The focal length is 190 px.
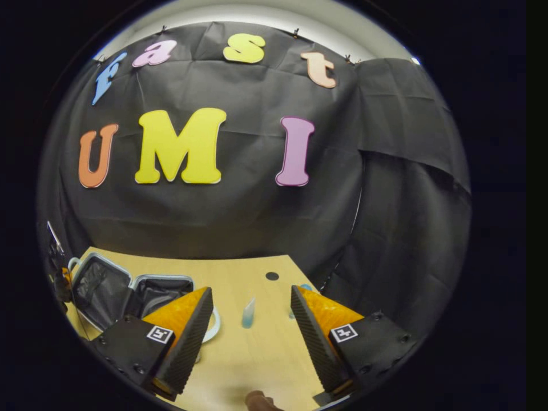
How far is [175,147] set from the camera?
0.470 m

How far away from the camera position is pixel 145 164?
44.8 centimetres

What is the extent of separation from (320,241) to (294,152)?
1.755ft

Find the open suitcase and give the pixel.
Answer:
[115, 291]

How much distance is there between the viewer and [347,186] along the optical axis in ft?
2.674

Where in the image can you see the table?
(253, 354)

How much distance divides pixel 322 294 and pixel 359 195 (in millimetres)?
788

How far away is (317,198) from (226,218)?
0.426 m

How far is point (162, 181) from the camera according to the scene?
1.614ft

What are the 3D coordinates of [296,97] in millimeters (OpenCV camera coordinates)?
(117, -533, 573)

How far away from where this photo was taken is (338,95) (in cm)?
63.4

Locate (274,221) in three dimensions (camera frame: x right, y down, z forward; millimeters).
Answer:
(4, 81, 703)

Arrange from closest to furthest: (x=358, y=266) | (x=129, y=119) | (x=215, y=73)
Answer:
(x=129, y=119)
(x=215, y=73)
(x=358, y=266)

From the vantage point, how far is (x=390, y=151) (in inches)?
25.09

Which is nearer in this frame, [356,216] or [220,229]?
[220,229]

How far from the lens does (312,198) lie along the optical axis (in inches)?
29.41

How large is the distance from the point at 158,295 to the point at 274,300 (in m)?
0.392

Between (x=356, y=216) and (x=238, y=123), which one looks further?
(x=356, y=216)

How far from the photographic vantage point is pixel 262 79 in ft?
1.641
